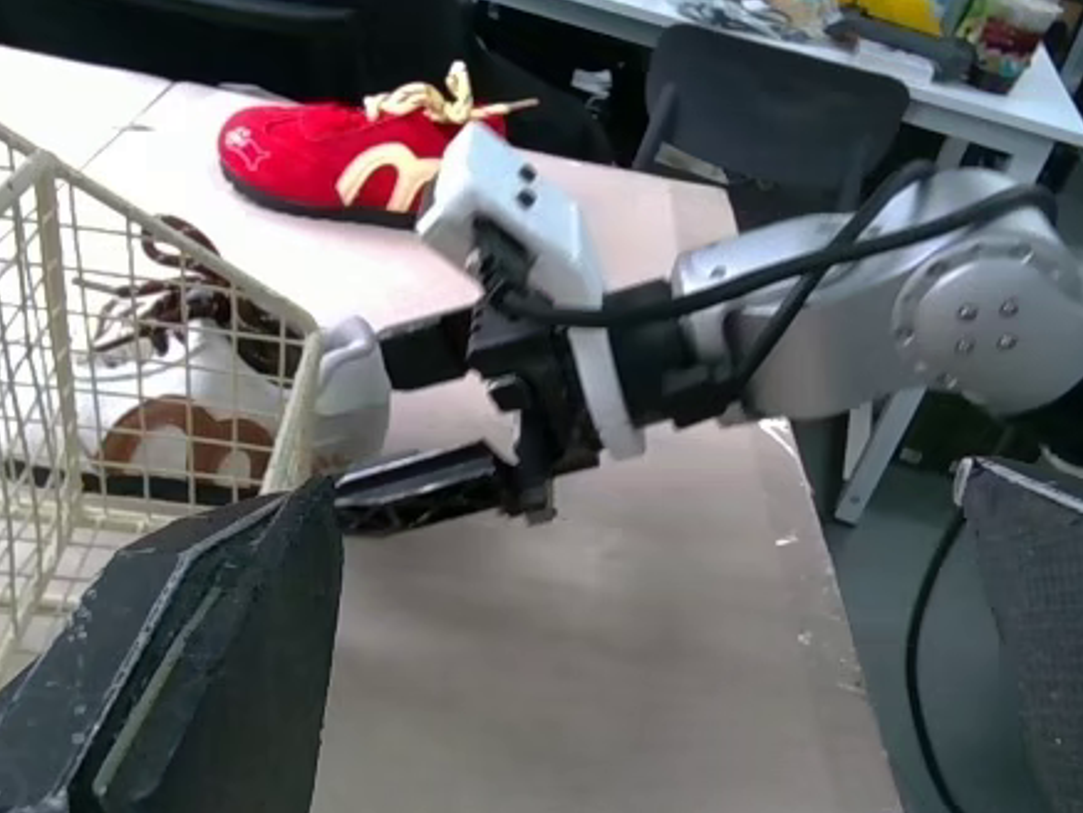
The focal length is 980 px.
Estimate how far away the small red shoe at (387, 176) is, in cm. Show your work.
Actual size ≈ 7.0 cm
Edges: (369, 97), (398, 225)
Apparent size = √((398 − 369)² + (225 − 97)²) = 131 px
Distance = focal length × actual size / apparent size = 980 × 7.0 / 131 = 52.4 cm
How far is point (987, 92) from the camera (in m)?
1.302
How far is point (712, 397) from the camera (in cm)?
28.9
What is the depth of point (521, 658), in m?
0.317
